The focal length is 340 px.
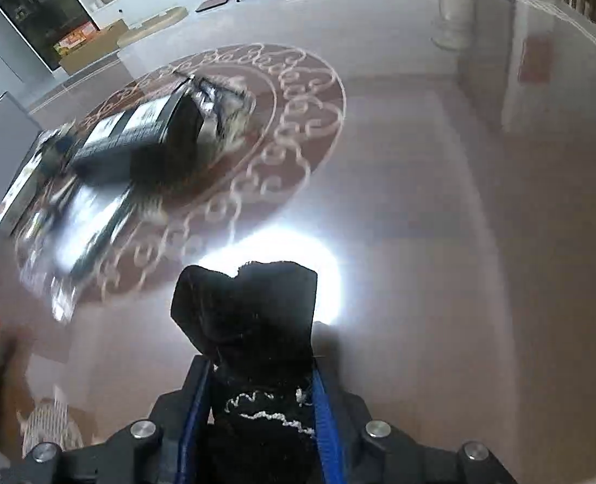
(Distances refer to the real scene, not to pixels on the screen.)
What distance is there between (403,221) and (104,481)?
0.573ft

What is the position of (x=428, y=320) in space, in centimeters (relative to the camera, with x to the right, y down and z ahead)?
(6.2, 3.5, 14.7)

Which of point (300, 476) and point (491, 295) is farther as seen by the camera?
point (491, 295)

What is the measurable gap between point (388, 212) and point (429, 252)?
1.33 inches

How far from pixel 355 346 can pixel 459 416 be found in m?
0.06

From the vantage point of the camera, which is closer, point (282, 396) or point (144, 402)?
point (282, 396)

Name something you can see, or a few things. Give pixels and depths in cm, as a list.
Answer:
- black sock (252,375): 10.6 cm

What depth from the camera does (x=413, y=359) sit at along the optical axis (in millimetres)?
138

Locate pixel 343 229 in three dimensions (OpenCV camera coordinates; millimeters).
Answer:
(25, -7, 185)

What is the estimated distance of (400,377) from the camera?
0.443 feet

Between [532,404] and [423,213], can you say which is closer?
[532,404]

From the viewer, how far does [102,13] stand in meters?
2.15

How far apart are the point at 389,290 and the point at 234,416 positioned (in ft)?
0.32

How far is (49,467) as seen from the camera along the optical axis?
49mm

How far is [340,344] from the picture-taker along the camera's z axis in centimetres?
15.0

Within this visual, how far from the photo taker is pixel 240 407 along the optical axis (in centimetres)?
9.6

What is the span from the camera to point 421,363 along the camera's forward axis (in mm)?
136

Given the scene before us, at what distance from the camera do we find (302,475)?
8.8 cm
